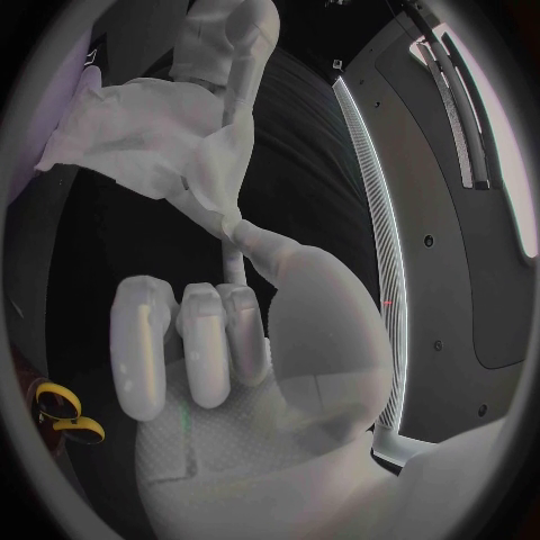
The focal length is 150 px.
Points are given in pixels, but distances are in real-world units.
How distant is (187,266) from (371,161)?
1.745m

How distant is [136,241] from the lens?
40.4 cm

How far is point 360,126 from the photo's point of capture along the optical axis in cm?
128.0

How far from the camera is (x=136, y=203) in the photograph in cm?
41.2

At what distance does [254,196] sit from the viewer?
0.628 metres

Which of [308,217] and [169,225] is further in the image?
[308,217]

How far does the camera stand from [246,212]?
1.972ft

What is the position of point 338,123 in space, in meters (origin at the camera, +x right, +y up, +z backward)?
(0.821, 1.331, -1.297)

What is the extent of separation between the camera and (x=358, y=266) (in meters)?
0.917

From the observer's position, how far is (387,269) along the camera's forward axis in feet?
3.206

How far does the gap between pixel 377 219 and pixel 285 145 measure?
944 millimetres

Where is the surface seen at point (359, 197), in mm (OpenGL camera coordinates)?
(817, 505, -1117)

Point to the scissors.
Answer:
(62, 415)

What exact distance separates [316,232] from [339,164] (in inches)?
27.60

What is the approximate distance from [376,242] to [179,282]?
139.3cm

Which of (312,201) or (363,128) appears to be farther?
(363,128)

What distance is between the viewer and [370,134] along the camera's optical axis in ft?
3.903

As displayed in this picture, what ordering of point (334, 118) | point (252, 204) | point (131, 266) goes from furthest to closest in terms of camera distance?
1. point (334, 118)
2. point (252, 204)
3. point (131, 266)
